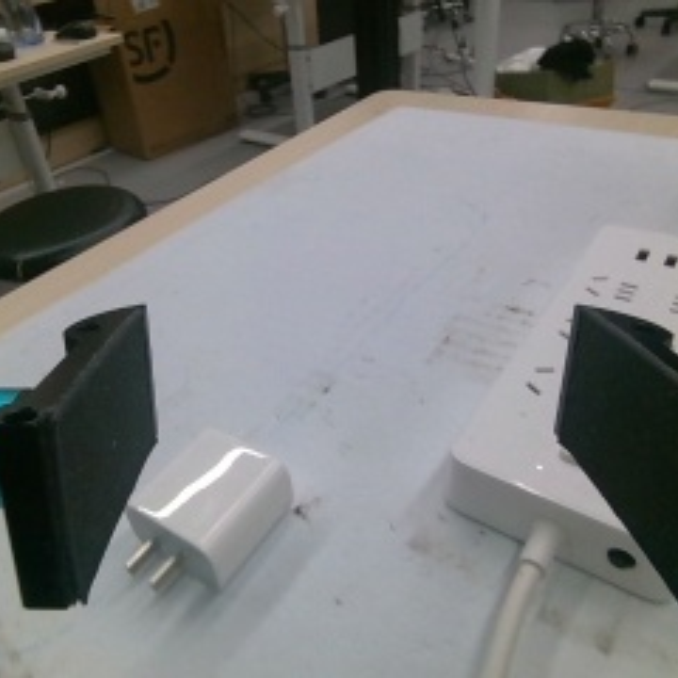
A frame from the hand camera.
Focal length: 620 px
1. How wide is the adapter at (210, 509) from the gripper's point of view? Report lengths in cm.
6.1 cm
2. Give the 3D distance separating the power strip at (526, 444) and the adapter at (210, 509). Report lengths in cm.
12.2 cm
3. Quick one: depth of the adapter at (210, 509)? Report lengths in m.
0.228 m
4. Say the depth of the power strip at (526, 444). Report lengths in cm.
23.4 cm
